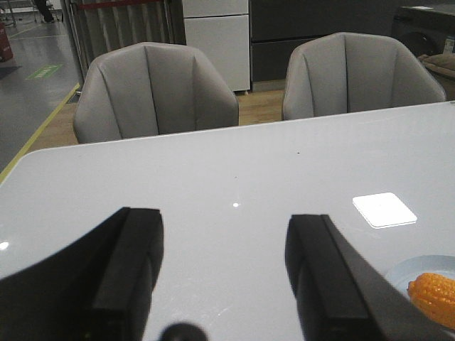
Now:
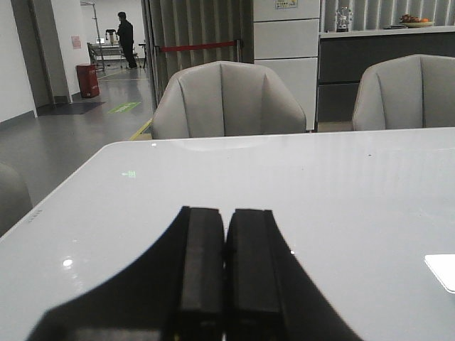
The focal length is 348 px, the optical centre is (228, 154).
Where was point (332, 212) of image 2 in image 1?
[263, 232]
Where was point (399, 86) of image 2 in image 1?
[325, 67]
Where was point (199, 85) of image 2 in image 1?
[123, 72]
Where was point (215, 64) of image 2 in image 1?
[138, 46]
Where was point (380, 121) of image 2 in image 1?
[308, 105]
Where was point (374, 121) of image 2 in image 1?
[302, 105]
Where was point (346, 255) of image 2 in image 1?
[276, 287]
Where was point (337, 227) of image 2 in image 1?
[267, 252]
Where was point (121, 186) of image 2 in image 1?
[44, 217]
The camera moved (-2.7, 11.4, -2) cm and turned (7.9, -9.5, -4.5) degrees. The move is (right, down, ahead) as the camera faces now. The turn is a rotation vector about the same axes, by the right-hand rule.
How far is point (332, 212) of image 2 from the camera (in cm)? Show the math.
Match in image 1: (263, 232)
Lens distortion: small
Corrected for the turn = (263, 232) rotated by (-7.9, 9.5, 4.5) degrees = (317, 293)
Disparity in y = 293 - 212 = 81 px
Pixels from centre = 293 - 154 = 139 px
Depth = (focal length * move down - pixels from centre * move ahead) / disparity = (348 * 11.4 - 139 * (-2)) / 81 = (3967.2 - (-278)) / 81 = 4245.2 / 81 = 52.4 cm
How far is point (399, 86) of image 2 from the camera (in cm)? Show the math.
Match in image 1: (325, 67)
Lens distortion: small
Corrected for the turn = (325, 67) rotated by (-7.9, 9.5, 4.5) degrees = (393, 123)
Disparity in y = 123 - 86 = 37 px
Pixels from centre = 123 - 154 = -31 px
Depth = (focal length * move down - pixels from centre * move ahead) / disparity = (348 * 11.4 - (-31) * (-2)) / 37 = (3967.2 - 62) / 37 = 3905.2 / 37 = 105.5 cm
